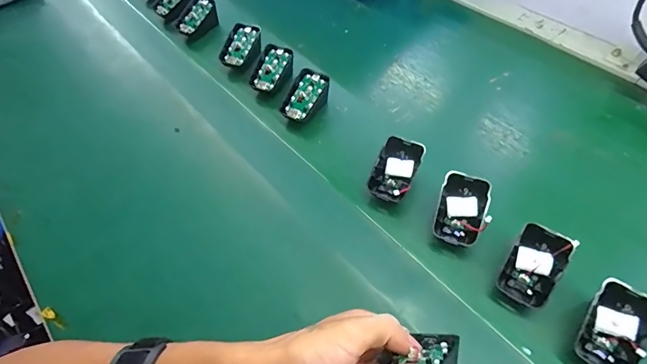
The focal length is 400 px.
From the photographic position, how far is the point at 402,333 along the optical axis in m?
0.26

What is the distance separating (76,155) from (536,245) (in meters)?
0.52

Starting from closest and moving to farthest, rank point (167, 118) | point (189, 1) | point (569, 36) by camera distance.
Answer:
point (167, 118), point (569, 36), point (189, 1)

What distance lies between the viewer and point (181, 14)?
0.65 metres

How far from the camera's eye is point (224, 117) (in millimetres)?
532

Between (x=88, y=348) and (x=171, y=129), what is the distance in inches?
10.94

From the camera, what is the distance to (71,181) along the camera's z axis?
47.7cm

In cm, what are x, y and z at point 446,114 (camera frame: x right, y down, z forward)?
(15.6, -8.5, 50.4)

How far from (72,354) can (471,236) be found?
344 mm

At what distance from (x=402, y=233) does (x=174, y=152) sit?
29.3cm

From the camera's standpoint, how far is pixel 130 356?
27.1 cm

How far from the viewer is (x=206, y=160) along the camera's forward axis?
0.50 metres

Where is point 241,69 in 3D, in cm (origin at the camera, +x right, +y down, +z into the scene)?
(-12.0, -16.5, 57.9)

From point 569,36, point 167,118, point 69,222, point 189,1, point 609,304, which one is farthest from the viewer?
point 189,1

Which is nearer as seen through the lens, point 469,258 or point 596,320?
point 596,320

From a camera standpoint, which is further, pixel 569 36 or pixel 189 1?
pixel 189 1

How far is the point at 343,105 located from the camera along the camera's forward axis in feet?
1.71

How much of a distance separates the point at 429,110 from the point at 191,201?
321 millimetres

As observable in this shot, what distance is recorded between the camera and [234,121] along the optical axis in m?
0.53

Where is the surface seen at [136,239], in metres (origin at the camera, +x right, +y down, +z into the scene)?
(-0.214, 0.066, 0.452)

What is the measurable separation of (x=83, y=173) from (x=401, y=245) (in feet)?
1.26

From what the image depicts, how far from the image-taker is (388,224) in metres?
0.41
